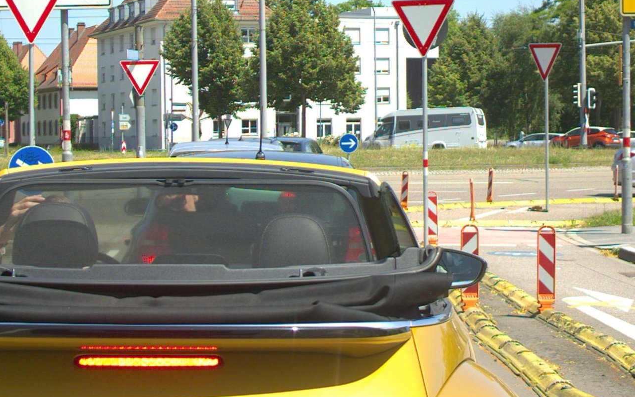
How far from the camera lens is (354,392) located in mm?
3511

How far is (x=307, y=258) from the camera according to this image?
4.64 metres

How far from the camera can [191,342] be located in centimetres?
362

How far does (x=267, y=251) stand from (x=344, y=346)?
1.01 metres

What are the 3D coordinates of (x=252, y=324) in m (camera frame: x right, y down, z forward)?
(-0.14, 0.27, 3.72)

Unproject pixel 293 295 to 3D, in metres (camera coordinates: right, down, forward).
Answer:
(-0.06, 0.25, 4.34)

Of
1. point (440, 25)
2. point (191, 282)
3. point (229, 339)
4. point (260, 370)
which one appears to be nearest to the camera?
point (260, 370)

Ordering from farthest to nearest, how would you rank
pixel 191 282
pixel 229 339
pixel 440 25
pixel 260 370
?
pixel 440 25 → pixel 191 282 → pixel 229 339 → pixel 260 370

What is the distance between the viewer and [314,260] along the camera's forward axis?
4668mm

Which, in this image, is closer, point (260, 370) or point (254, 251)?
point (260, 370)

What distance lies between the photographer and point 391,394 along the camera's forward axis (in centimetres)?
354

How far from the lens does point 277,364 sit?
3.38m

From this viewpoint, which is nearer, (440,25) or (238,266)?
(238,266)

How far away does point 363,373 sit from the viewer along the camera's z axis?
3528mm

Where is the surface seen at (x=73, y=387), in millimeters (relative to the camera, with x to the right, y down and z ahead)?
(-500, 385, 3495)

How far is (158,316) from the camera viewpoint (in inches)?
147

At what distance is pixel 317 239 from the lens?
4631 millimetres

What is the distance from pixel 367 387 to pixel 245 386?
0.25 m

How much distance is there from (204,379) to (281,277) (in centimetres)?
117

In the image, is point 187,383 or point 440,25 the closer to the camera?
point 187,383

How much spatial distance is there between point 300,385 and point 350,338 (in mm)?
214

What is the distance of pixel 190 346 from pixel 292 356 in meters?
0.39

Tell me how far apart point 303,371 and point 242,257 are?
3.99ft
